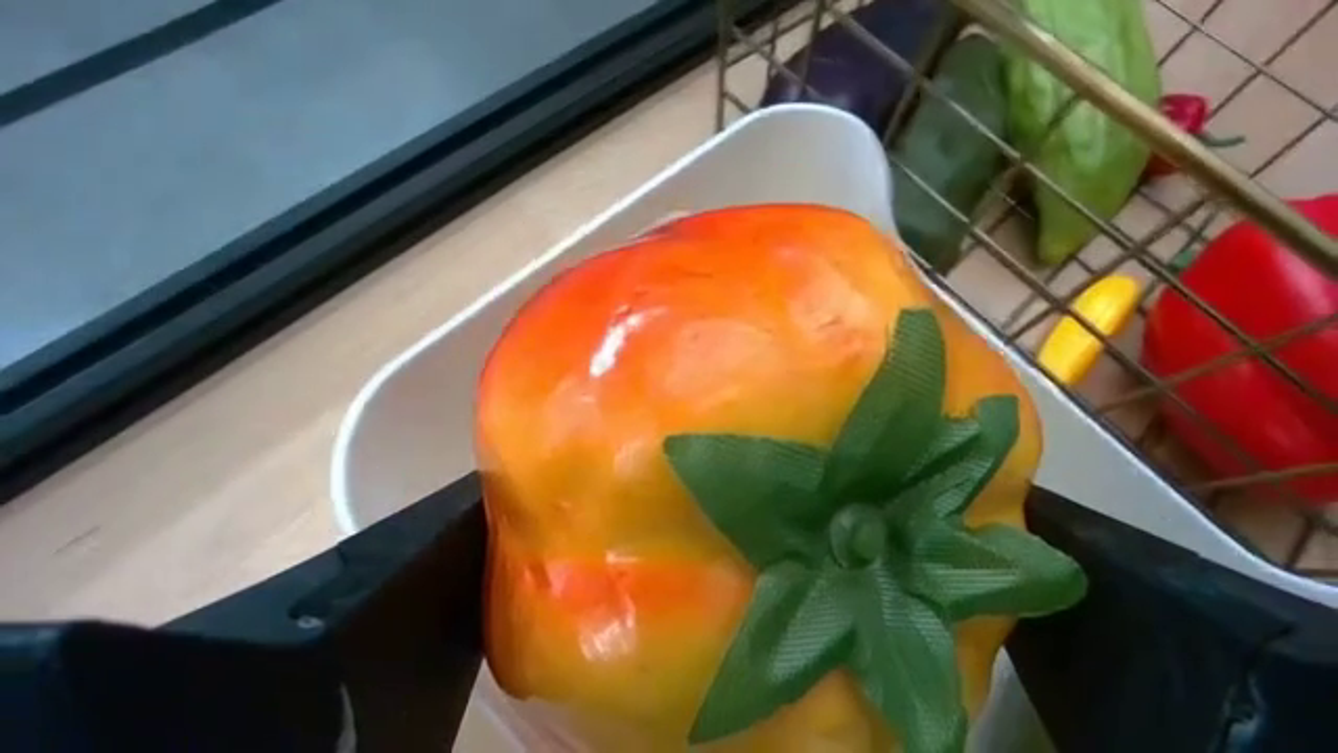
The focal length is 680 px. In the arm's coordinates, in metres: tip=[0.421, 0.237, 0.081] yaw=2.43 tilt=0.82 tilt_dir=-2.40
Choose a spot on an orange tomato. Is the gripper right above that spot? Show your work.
Orange tomato: pixel (730, 471)
Where the gripper would land: (737, 501)
Offset right in the picture ~ -0.010 m
Offset up in the picture ~ -0.011 m (measured in the arm's xy plane; from this camera angle, the point appears above the landing spot)
Picture right, in the arm's axes = (cos(yaw), sin(yaw)) = (cos(2.43), sin(2.43)) = (-0.757, 0.653)
Picture up, in the arm's axes = (-sin(yaw), cos(yaw)) = (-0.653, -0.757)
Move = offset right * picture right + offset up * picture up = -0.010 * (-0.757, 0.653) + (-0.011) * (-0.653, -0.757) = (0.015, 0.002) m
Target = tip + move = (0.421, 0.237) + (0.015, 0.002) = (0.436, 0.239) m
Length of the move = sqrt(0.015**2 + 0.002**2) = 0.015 m
Lined up (within 0.02 m)? 0.015 < 0.02, so yes
